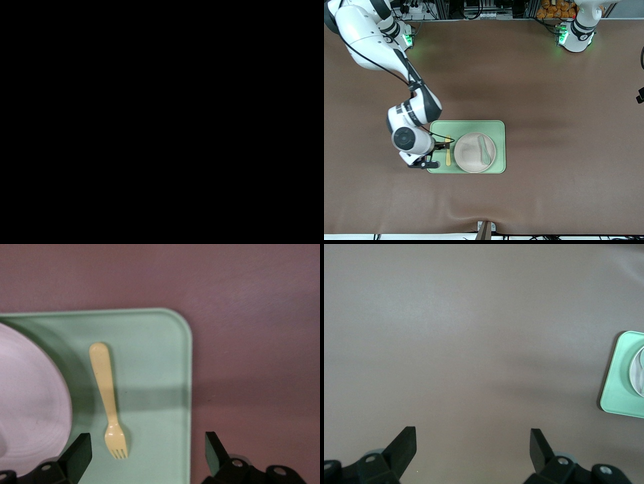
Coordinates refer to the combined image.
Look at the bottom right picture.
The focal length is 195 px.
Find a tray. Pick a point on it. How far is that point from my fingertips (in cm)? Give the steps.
Where the fingertips would meet: pixel (473, 439), depth ≈ 16.4 cm
Tray: pixel (616, 389), depth ≈ 61.5 cm
Forward = object depth - fingertip depth = 61.5 - 16.4 = 45.1 cm
Right of the fingertips ≈ 43.1 cm
Down from the fingertips ≈ 1.2 cm
Distance = sqrt(forward^2 + right^2 + down^2) = sqrt(45.1^2 + 43.1^2 + 1.2^2) = 62.4 cm
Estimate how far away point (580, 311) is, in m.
0.584
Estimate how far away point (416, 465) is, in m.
0.652
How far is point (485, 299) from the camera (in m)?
0.575
